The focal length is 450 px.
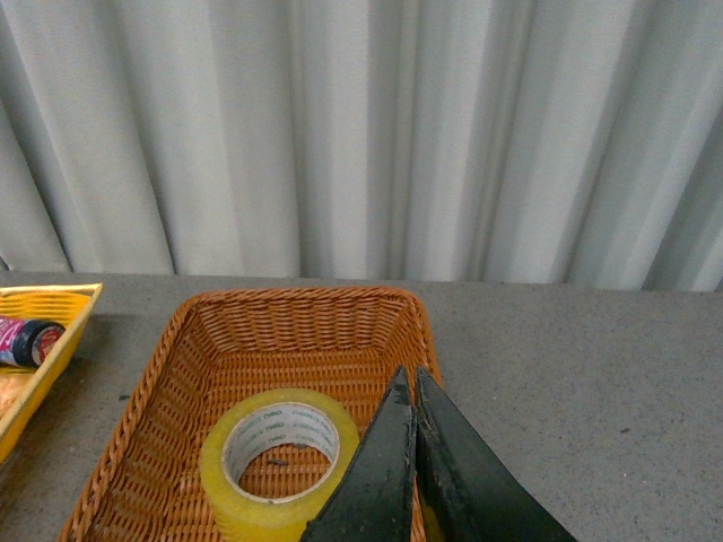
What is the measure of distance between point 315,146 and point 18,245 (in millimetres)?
418

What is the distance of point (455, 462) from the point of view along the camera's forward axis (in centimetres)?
6.9

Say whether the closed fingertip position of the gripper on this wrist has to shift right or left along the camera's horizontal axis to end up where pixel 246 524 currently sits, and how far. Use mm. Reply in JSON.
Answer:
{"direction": "left", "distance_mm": 77}

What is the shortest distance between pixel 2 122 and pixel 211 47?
27.0 centimetres

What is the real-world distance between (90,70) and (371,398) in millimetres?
431

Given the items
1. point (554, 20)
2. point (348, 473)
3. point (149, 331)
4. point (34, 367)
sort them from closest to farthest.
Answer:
point (348, 473) → point (34, 367) → point (554, 20) → point (149, 331)

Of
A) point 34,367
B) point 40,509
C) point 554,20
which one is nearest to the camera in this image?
point 40,509

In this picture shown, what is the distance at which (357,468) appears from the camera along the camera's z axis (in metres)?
0.068

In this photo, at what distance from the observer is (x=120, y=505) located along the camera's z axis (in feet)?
0.968

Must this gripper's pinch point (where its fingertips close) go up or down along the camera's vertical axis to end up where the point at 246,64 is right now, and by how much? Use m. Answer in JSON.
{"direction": "up", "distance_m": 0.238}

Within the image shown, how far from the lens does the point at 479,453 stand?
0.071 meters

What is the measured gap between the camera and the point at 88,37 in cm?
43.8

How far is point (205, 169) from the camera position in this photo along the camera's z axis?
52.6 centimetres

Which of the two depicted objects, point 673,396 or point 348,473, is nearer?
point 348,473

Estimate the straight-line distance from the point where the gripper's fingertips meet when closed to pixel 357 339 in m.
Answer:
0.382

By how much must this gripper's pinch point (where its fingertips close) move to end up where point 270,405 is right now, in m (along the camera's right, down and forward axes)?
(-0.078, 0.077, 0.244)

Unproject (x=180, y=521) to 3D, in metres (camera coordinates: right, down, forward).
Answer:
(-0.132, 0.177, 0.322)

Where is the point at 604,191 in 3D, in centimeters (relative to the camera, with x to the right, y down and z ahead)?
(31.6, -11.1, 58.2)

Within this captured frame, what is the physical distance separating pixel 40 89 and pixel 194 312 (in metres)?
0.278

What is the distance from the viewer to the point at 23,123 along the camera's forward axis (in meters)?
0.515

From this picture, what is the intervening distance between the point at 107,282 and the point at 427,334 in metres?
0.448

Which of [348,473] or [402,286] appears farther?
[402,286]

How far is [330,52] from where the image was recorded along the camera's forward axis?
46.7 cm

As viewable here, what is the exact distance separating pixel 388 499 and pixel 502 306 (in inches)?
21.31

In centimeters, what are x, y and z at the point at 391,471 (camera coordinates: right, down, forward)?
(0.4, 2.9, 6.7)

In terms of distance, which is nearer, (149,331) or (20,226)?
(149,331)

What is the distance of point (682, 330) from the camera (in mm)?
540
